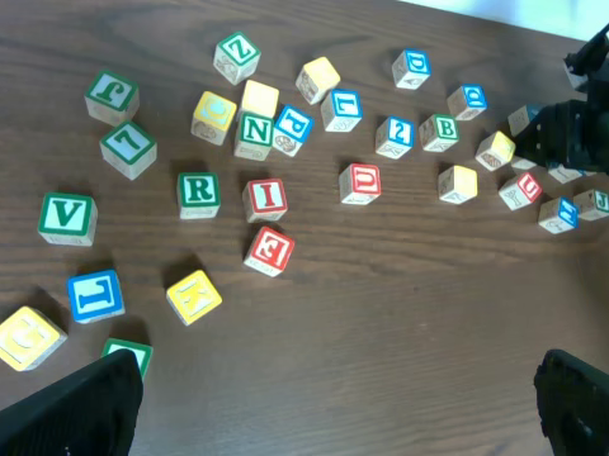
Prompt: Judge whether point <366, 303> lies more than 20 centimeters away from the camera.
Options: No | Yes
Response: Yes

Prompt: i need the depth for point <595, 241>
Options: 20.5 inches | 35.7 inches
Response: 20.5 inches

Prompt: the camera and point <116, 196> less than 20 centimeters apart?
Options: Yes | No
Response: No

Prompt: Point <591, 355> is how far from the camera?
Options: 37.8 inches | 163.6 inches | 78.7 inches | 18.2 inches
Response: 18.2 inches

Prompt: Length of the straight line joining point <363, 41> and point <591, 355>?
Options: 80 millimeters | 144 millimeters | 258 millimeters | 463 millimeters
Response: 463 millimeters

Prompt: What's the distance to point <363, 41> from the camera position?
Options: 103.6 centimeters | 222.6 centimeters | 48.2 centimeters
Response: 48.2 centimeters

